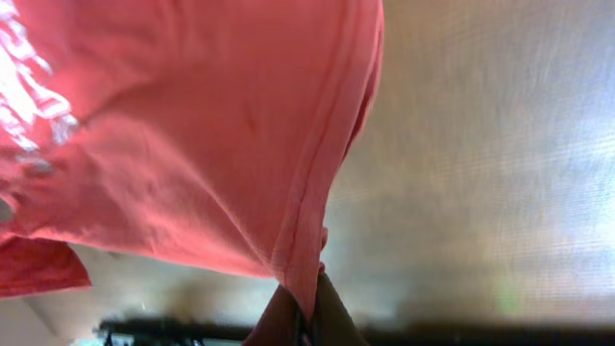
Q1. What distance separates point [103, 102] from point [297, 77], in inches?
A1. Roughly 7.9 in.

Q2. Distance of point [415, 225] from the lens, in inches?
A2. Roughly 8.7 in.

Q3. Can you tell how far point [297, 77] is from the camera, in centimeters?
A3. Roughly 20.3 cm.

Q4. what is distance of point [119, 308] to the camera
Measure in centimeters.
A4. Roughly 54.1 cm.

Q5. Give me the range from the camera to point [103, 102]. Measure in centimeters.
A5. Roughly 28.7 cm.

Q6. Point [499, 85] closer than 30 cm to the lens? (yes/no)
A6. Yes.

